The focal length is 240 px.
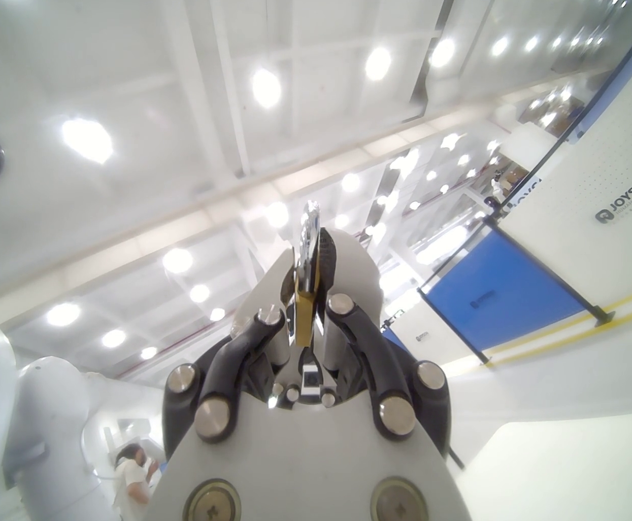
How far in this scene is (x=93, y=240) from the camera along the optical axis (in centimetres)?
289.7

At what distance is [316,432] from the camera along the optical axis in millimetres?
63

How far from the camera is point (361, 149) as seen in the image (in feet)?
14.23

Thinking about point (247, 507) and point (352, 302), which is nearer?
point (247, 507)

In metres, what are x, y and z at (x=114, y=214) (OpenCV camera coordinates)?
(-2.594, -0.581, 2.991)

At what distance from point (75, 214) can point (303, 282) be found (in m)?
4.04

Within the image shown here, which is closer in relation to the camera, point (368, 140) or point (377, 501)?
point (377, 501)

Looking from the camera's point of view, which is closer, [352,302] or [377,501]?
[377,501]

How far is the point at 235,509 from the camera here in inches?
1.97

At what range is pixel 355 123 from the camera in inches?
165.58

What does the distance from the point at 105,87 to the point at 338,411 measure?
336.0 centimetres

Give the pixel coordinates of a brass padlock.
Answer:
(303, 310)

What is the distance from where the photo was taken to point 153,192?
3160mm

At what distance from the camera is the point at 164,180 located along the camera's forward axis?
3.19m

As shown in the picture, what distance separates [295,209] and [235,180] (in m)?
1.23

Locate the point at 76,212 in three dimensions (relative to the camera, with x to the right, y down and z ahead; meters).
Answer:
(-2.955, -0.582, 2.803)

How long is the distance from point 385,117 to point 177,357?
6.80m

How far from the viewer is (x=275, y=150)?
3822 mm
